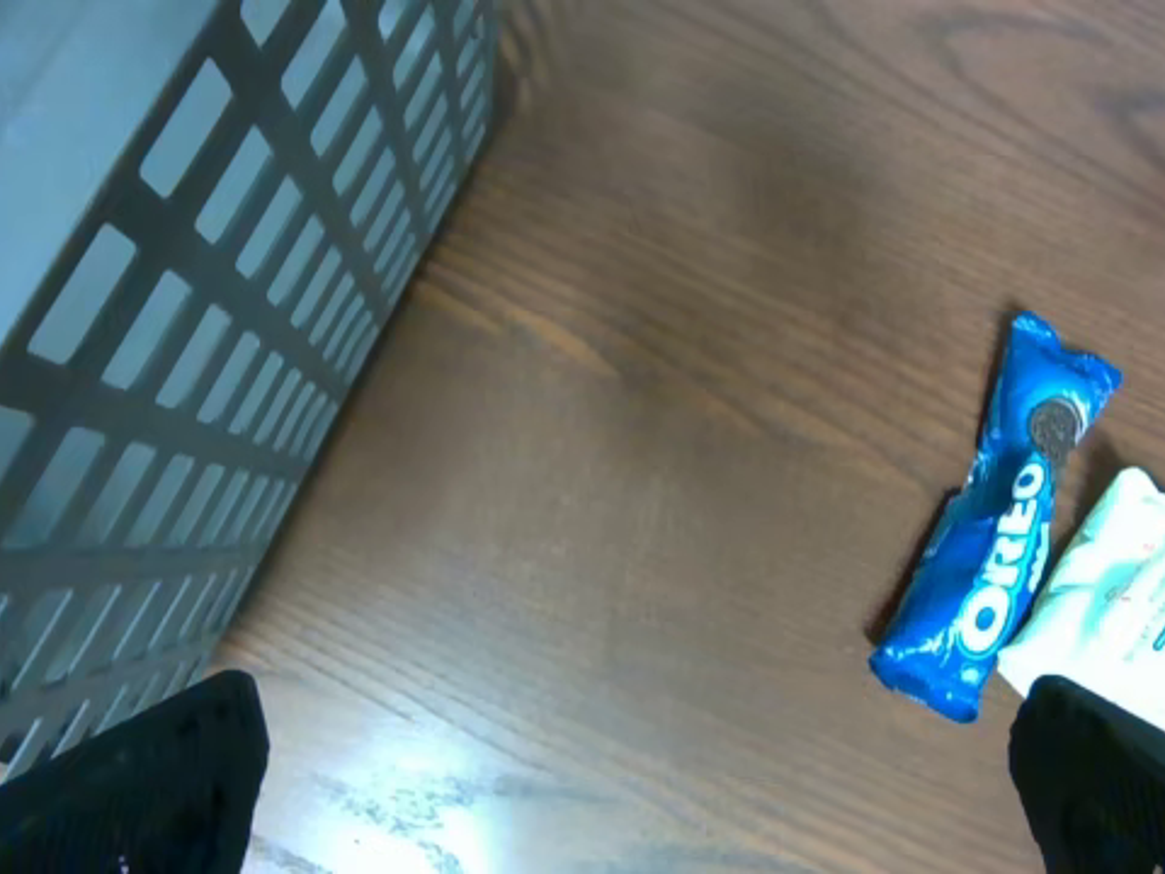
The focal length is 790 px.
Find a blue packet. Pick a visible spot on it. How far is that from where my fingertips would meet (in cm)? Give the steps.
Where the fingertips would meet: pixel (626, 717), depth ≈ 9.5 cm
Blue packet: pixel (981, 562), depth ≈ 34.2 cm
Forward = object depth - fingertip depth = 34.2 - 9.5 = 24.7 cm
Right of the fingertips ≈ 15.2 cm
Down from the fingertips ≈ 2.0 cm
Distance = √(forward² + right² + down²) = √(24.7² + 15.2² + 2.0²) = 29.1 cm
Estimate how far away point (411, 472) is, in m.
0.370
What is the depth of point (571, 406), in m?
0.381
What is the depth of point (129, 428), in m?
0.176
